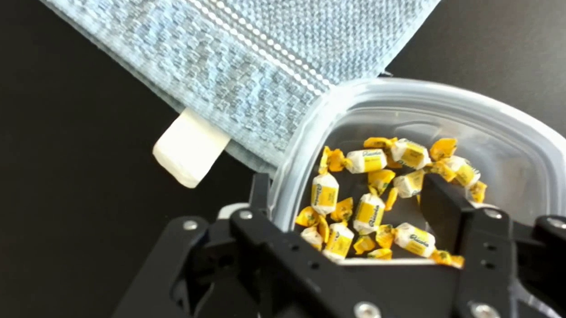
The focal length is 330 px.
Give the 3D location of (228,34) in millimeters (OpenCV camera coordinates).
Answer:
(-35, -80, 214)

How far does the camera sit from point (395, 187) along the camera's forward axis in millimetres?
218

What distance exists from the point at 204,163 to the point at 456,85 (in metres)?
0.180

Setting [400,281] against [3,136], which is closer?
[400,281]

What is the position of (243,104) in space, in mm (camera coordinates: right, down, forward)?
(-25, -35, 214)

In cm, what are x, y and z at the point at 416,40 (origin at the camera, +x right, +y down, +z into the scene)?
(9.2, -8.2, 22.8)

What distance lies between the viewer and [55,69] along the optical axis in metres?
0.208

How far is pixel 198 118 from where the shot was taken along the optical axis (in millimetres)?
214

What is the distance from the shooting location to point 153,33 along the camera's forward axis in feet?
0.684

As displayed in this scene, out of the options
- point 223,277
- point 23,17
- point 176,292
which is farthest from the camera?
point 23,17

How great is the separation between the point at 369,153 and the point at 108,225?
0.172 meters

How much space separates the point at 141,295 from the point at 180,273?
0.011 metres

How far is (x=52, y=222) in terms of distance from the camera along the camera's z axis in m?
0.209

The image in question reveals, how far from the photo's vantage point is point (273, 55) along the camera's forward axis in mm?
217

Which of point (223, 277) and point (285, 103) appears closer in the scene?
point (223, 277)

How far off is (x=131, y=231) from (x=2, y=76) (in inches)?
4.80

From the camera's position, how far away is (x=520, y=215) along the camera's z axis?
0.214 metres

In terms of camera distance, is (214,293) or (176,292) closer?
(176,292)

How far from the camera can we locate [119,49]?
0.206 meters

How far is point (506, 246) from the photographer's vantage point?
0.306 feet

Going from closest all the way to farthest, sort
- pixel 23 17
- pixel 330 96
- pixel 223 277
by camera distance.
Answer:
pixel 223 277, pixel 330 96, pixel 23 17

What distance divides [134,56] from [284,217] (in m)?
0.136

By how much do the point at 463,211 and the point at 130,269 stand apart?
194 mm
